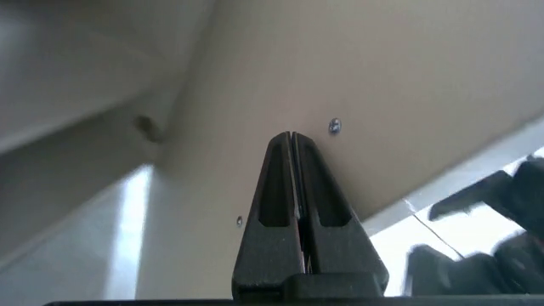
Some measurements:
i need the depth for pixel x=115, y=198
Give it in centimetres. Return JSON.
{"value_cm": 71.8}
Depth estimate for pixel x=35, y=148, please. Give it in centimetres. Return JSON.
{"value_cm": 55.3}
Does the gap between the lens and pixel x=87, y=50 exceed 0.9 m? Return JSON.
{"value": false}
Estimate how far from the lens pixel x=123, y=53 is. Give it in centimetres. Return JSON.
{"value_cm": 44.6}
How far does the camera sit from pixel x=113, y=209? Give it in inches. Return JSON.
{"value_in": 27.7}
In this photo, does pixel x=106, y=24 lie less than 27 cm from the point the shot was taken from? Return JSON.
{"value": false}
